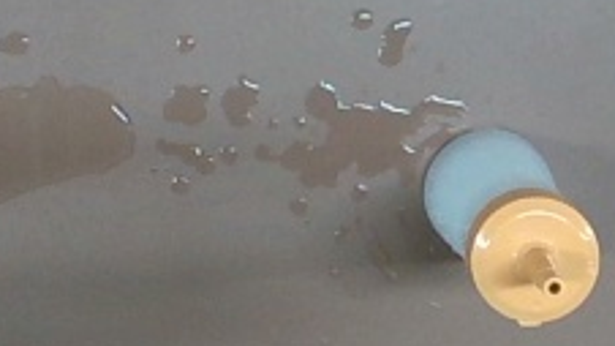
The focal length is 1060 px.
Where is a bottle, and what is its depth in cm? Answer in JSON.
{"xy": [526, 243], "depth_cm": 43.0}
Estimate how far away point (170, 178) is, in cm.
59.5
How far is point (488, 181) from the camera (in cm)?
49.3
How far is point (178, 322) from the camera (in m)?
0.603
